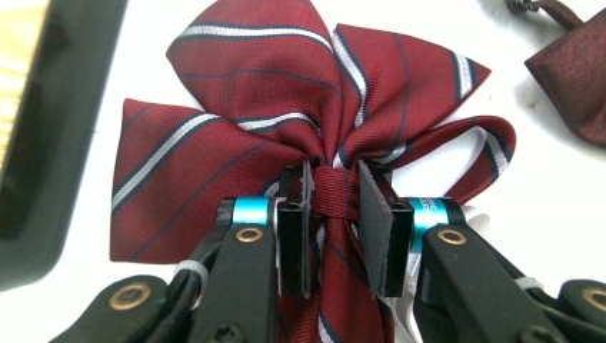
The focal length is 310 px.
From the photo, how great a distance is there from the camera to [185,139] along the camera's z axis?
98 mm

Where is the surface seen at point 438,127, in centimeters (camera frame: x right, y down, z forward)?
(4.0, -1.3, 9.1)

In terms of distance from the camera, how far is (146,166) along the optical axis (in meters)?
0.102

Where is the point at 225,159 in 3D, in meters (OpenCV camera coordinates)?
(-0.024, -0.004, 0.095)

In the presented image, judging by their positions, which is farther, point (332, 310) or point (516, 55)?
point (516, 55)

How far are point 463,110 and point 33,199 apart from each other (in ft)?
0.524

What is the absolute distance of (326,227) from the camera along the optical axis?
90 millimetres

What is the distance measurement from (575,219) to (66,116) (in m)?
0.190

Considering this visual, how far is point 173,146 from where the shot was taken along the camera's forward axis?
99mm

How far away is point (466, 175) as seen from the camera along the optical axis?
11.2 centimetres

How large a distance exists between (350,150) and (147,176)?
0.218ft

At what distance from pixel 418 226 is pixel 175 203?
74 mm

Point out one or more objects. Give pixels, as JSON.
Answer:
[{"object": "striped bow tie", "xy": [286, 122]}]

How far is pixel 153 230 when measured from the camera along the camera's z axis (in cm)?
10.2

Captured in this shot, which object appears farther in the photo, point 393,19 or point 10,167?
point 393,19

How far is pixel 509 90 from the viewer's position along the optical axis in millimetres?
116

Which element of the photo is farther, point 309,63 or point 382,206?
point 309,63

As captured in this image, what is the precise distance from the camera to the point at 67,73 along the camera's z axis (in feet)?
0.372
